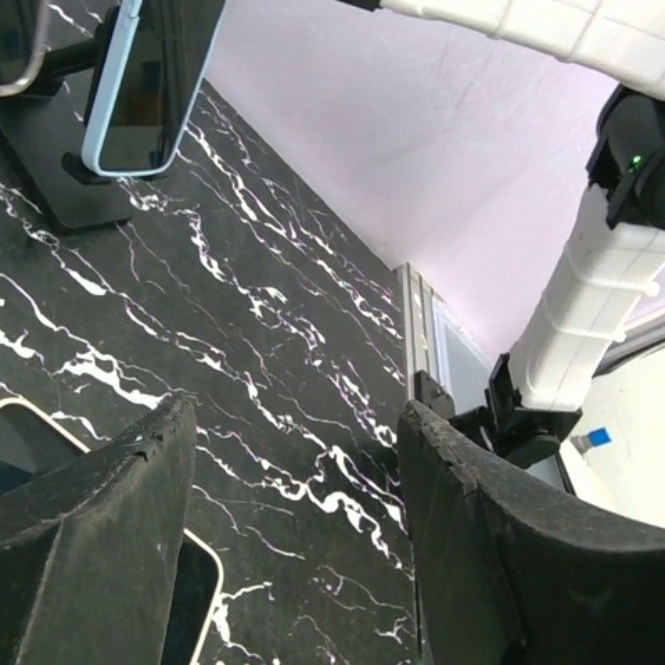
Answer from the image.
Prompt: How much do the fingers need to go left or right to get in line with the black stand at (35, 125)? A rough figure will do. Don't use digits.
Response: Left: seventeen centimetres

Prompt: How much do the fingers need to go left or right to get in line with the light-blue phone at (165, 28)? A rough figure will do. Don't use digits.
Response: Left: seven centimetres

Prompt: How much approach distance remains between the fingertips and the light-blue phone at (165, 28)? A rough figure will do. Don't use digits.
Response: Twenty-five centimetres

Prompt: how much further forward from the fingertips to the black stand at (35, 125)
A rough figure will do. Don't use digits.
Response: Twenty-seven centimetres

